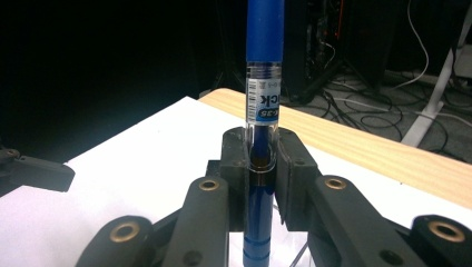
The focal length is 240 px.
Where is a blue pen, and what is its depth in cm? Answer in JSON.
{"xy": [264, 45], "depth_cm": 8.0}
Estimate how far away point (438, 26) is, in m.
1.411
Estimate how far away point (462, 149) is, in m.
1.110
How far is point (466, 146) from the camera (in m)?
1.122
